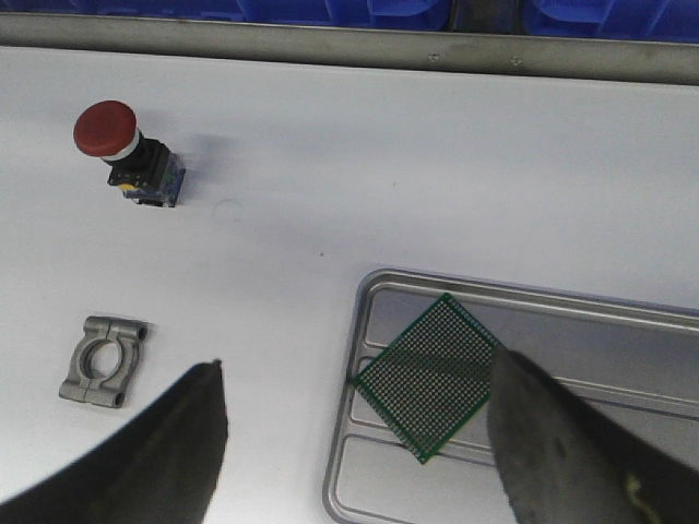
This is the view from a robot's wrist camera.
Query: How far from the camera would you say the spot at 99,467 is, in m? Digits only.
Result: 0.076
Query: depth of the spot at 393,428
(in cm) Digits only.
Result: 29.9
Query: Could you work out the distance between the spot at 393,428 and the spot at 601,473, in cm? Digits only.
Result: 23.9
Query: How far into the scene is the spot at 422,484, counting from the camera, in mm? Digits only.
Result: 287
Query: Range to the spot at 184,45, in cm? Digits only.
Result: 41.3
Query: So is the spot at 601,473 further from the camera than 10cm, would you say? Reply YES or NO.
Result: NO
